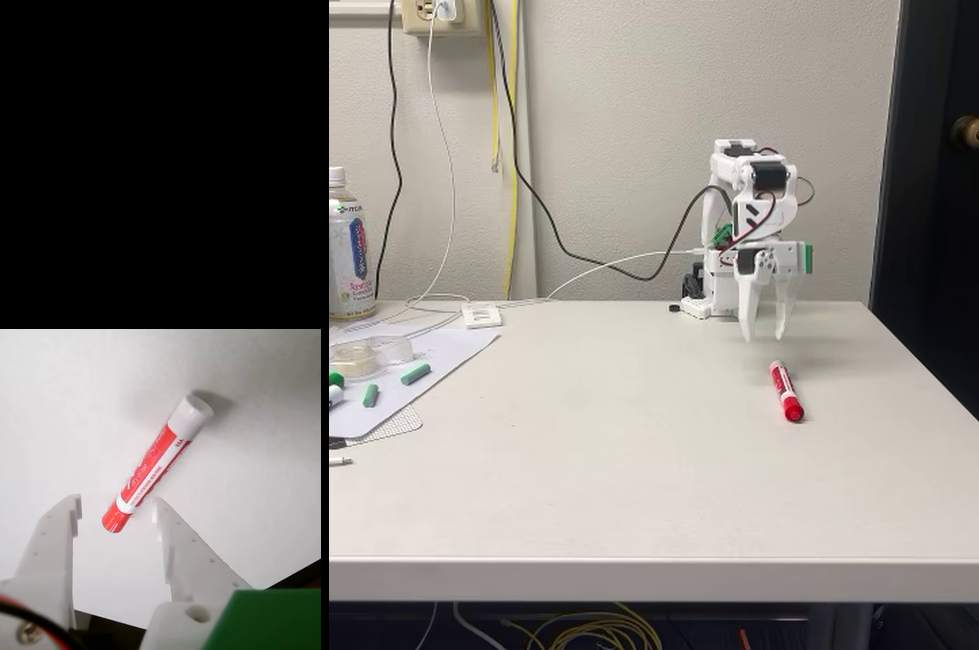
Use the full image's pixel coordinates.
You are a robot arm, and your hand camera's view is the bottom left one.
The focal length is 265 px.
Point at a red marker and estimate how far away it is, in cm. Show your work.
Pixel: (156, 463)
Endpoints: (144, 456), (165, 473)
Span in the image = sqrt((165 - 144)**2 + (473 - 456)**2) = 27 px
Physical span ~ 1.7 cm
Depth = focal length * physical span / span in the image = 265 * 1.7 / 27 = 16.7 cm
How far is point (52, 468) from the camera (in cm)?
20.0
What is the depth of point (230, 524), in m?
0.219
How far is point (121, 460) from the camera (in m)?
0.188
